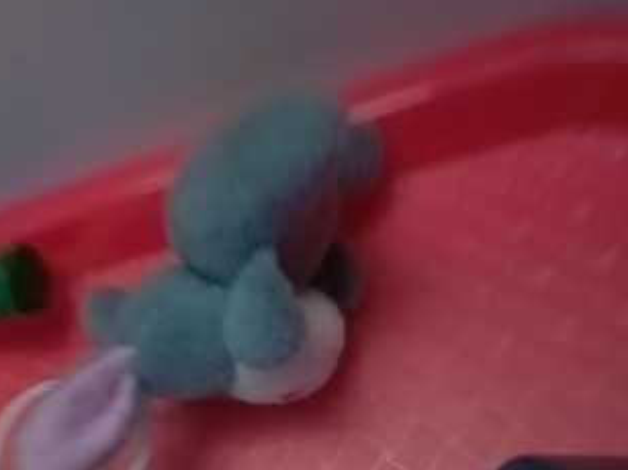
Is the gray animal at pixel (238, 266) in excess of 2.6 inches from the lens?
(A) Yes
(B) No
(A) Yes
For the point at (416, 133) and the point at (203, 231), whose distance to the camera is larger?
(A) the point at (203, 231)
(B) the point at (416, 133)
(B) the point at (416, 133)
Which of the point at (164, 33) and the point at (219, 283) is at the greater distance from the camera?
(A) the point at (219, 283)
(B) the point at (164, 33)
(B) the point at (164, 33)
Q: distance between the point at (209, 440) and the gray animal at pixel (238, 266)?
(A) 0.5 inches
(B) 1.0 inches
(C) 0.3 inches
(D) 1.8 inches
(D) 1.8 inches
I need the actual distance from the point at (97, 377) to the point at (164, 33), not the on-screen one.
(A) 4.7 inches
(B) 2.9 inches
(B) 2.9 inches
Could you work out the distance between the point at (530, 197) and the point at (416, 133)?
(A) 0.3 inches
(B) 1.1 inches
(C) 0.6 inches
(B) 1.1 inches
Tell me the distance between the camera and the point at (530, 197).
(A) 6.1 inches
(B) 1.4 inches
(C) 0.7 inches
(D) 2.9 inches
(A) 6.1 inches
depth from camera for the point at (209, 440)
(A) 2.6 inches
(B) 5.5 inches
(B) 5.5 inches
